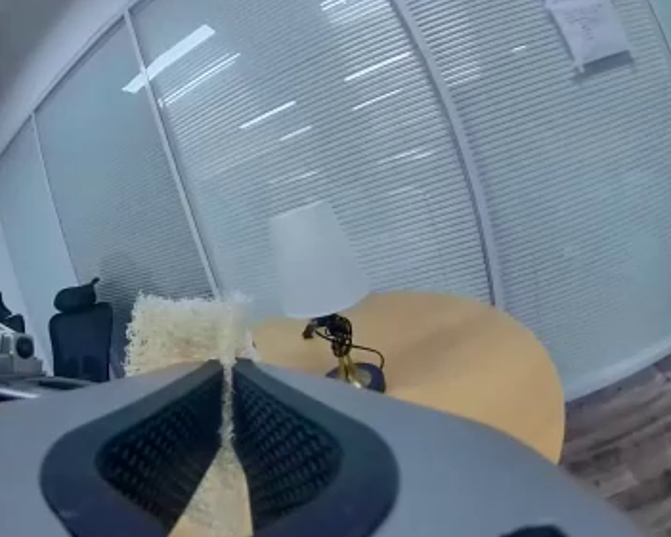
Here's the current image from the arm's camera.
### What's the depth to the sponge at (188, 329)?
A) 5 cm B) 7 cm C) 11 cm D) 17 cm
C) 11 cm

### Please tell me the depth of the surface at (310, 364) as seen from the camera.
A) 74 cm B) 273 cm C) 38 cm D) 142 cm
A) 74 cm

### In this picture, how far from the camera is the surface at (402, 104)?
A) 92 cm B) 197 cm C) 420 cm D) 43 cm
A) 92 cm

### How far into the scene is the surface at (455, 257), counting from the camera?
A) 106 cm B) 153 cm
A) 106 cm

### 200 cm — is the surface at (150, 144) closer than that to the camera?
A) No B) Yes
B) Yes

